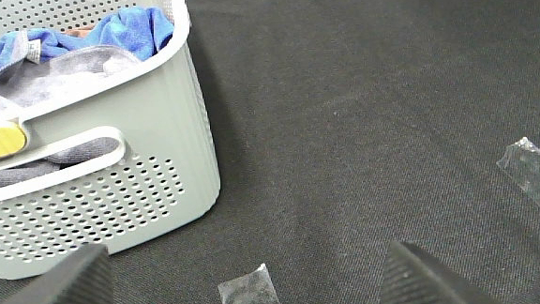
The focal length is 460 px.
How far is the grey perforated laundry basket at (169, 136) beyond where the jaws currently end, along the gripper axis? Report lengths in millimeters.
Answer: 233
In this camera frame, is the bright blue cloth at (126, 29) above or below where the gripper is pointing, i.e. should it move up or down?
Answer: up
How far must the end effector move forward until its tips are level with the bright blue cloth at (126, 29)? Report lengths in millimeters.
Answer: 424
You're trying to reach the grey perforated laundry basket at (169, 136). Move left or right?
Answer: left
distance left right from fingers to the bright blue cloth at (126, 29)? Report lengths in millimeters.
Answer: 126 to the left
